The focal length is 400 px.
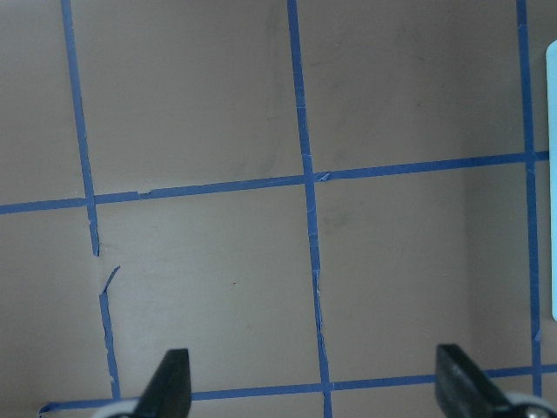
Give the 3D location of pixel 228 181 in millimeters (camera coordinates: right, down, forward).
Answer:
(-58, -31, 449)

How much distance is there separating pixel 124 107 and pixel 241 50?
142mm

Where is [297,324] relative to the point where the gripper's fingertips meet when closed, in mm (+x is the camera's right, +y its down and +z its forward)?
(8, 74, 303)

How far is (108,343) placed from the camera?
0.475 m

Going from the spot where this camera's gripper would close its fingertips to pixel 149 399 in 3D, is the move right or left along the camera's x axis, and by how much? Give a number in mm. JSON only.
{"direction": "left", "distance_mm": 48}

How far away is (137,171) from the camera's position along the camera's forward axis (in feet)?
1.481

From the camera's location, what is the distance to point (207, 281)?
0.462m

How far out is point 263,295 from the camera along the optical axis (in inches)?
18.17

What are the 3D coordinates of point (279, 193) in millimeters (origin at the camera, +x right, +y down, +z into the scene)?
(-1, -17, 448)

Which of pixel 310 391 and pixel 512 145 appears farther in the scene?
pixel 310 391

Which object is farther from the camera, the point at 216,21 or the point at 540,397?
the point at 540,397

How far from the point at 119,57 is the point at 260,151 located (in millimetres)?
184

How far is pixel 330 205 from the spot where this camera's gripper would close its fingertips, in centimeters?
29.7

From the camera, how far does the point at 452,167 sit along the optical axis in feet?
1.435

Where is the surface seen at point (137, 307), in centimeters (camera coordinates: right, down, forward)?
(-16.5, 11.4, 46.9)

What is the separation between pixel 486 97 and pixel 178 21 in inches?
13.24

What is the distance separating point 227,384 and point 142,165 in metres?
0.271

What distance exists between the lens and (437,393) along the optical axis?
146mm

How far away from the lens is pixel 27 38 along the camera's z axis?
440 mm

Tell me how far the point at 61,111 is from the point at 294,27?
272 mm

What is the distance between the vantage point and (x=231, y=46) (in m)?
0.433

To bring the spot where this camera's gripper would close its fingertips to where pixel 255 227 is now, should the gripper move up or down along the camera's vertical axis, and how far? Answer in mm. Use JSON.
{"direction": "up", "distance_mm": 37}

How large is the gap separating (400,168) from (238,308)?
0.240 metres

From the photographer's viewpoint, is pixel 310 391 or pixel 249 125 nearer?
pixel 249 125

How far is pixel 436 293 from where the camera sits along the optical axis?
0.453 meters
